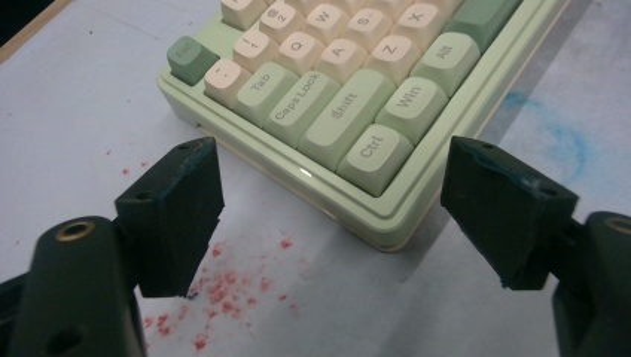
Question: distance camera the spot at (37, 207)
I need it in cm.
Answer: 18.8 cm

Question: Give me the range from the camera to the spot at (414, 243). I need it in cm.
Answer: 11.9 cm

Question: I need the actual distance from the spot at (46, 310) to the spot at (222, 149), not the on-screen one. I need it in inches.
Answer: 4.8 in

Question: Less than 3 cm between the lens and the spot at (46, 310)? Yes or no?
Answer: no

